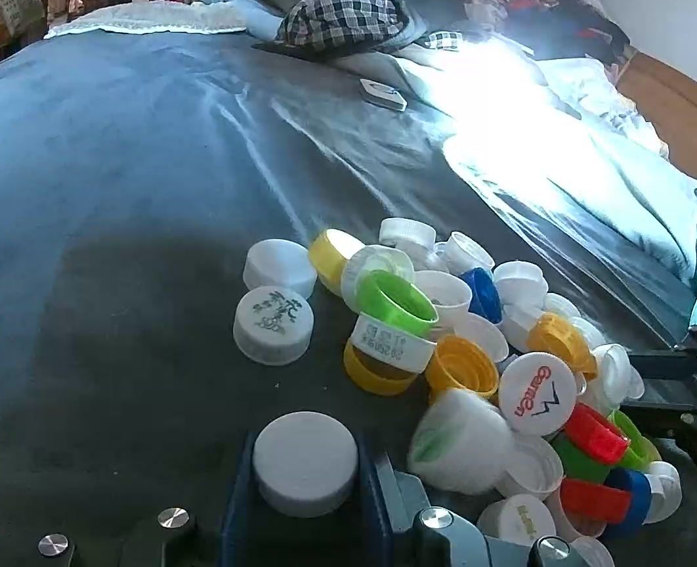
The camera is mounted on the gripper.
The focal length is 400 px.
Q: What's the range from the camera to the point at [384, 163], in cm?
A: Close to 35.0 centimetres.
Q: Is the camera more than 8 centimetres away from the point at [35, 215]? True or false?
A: true
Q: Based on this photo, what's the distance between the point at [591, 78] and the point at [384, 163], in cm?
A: ~144.4 centimetres
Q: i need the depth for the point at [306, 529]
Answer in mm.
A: About 101 millimetres from the camera.
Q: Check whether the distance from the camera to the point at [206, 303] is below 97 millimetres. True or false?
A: false
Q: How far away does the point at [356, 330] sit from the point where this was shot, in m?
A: Maybe 0.142 metres.
